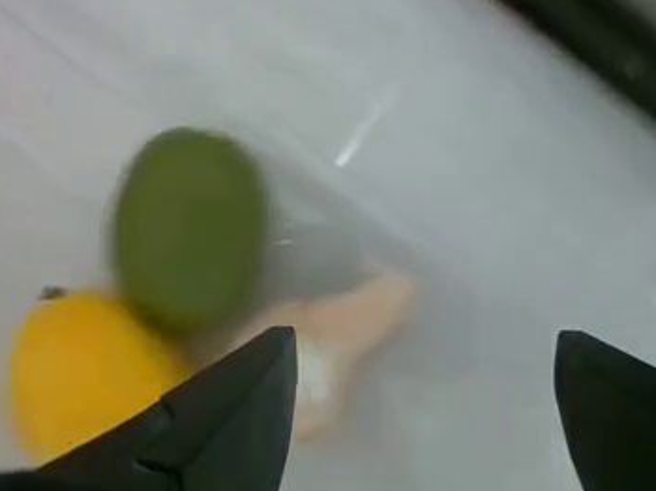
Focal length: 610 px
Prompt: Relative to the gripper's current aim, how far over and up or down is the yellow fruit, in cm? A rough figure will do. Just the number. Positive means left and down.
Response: [8, 3]

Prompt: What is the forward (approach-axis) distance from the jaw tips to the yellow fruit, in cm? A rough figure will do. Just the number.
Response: 4

